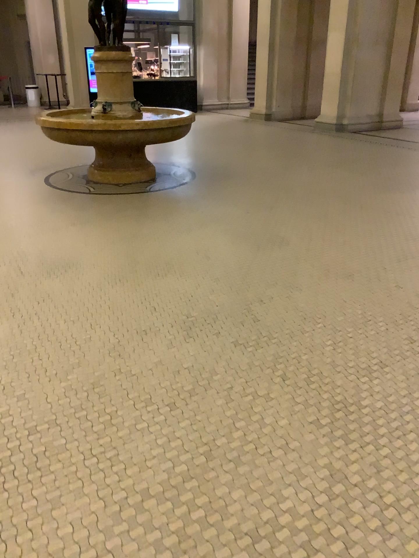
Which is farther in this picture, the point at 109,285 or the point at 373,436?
the point at 109,285

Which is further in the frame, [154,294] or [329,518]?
[154,294]

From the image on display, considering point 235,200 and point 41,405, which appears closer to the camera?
point 41,405

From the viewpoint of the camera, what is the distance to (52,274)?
10.7 ft

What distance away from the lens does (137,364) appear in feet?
7.47

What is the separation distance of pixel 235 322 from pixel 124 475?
46.1 inches

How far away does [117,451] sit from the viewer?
69.3 inches

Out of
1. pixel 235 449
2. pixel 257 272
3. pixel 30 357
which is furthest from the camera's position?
pixel 257 272

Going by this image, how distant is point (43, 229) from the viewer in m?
4.17

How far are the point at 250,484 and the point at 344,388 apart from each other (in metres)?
0.71

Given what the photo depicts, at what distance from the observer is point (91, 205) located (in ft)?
15.9

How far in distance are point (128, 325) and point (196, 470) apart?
1.11 meters

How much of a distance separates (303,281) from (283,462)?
1.61 metres

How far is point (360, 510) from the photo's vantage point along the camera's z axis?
1531 mm

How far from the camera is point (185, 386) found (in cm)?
212

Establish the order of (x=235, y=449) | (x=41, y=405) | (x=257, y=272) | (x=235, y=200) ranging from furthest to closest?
1. (x=235, y=200)
2. (x=257, y=272)
3. (x=41, y=405)
4. (x=235, y=449)

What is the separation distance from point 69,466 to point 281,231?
2.89 m

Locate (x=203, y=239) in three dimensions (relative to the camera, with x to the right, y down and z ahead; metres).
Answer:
(-0.05, -0.28, 3.90)

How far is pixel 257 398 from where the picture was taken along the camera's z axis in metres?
2.04

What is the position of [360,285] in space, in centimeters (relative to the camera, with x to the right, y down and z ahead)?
(101, 8, 308)

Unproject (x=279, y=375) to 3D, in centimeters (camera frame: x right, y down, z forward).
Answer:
(34, 48, 220)

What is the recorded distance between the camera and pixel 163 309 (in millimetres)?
2783

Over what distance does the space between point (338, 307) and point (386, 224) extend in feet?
5.82
